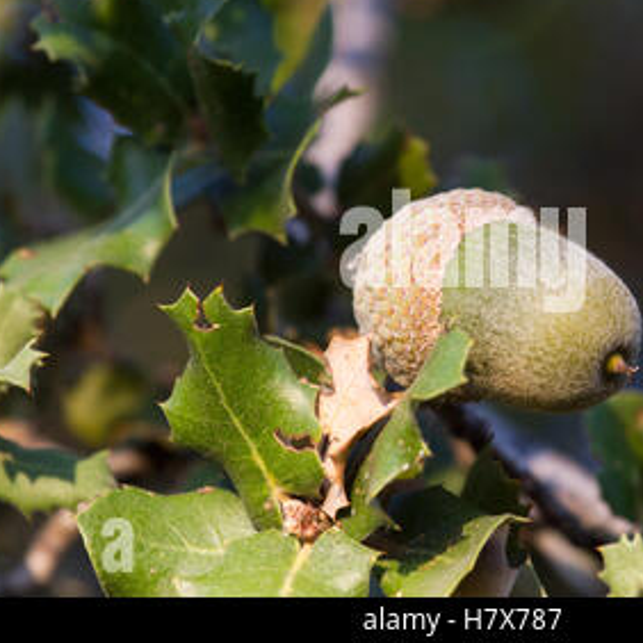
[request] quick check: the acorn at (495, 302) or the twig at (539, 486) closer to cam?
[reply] Going with the acorn.
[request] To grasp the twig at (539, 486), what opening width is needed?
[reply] Probably around 0.004m.
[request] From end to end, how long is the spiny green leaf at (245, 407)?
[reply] Approximately 0.025m.
